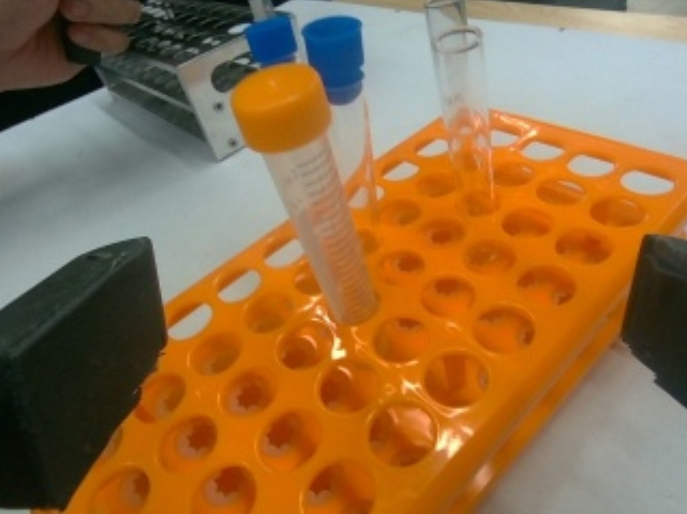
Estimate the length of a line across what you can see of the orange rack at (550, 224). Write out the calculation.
Actual size ≈ 12.6 cm
Edges: (251, 245), (511, 460)
Size in pixels = sqrt((511 - 251)^2 + (460 - 245)^2) = 337 px
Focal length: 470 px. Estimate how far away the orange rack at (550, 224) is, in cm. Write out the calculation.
Distance = focal length * actual size / size in pixels = 470 * 12.6 / 337 = 17.6 cm
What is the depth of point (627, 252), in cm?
15.4
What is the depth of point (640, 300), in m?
0.082
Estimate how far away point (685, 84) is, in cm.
30.5
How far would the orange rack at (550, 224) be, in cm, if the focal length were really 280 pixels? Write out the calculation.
Distance = focal length * actual size / size in pixels = 280 * 12.6 / 337 = 10.5 cm
